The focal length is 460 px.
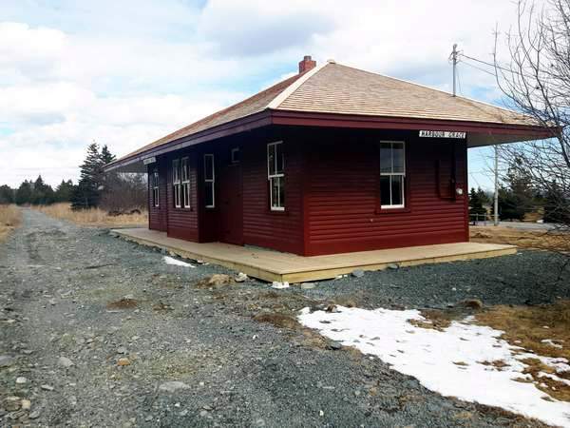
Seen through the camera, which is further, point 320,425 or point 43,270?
point 43,270

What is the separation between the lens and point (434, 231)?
394 inches

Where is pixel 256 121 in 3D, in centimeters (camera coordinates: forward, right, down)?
(768, -47, -156)

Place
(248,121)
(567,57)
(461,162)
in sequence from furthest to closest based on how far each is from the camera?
1. (461,162)
2. (248,121)
3. (567,57)

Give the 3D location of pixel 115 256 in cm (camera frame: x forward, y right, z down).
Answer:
(1102, -409, 102)

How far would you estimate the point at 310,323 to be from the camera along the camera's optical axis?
4.92 m

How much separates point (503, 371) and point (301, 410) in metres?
1.69

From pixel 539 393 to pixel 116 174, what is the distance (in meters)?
51.0

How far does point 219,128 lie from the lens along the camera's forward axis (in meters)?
8.96

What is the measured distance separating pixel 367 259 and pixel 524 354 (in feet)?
13.4

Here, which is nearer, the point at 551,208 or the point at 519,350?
the point at 519,350

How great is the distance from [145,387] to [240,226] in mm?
7499

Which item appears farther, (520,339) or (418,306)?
(418,306)

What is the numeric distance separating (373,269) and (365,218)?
1666mm

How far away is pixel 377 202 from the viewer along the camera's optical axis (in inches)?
361

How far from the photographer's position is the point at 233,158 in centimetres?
1121

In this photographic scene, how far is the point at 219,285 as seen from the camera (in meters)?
6.95

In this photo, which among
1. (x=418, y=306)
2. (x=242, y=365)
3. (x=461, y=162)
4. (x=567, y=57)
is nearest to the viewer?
(x=242, y=365)

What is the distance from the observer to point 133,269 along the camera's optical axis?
28.7 ft

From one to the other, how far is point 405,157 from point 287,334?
5.98m

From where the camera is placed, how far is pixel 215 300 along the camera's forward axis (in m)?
6.09

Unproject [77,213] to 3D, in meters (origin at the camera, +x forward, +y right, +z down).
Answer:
(36.09, -16.40, -0.04)

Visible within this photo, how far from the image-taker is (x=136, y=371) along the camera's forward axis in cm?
372
